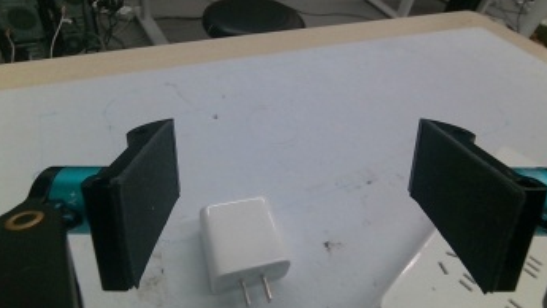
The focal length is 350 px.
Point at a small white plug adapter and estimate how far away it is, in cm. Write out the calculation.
Position in the image: (244, 248)
Endpoints: (206, 259), (284, 246)
Size in the image = √((284 - 206)² + (259 - 246)²) = 79 px
Real size ≈ 4.7 cm
Distance = focal length × real size / size in the image = 350 × 4.7 / 79 = 20.8 cm
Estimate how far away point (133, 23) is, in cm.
170.7
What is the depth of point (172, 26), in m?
1.77
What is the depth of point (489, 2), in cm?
238.0
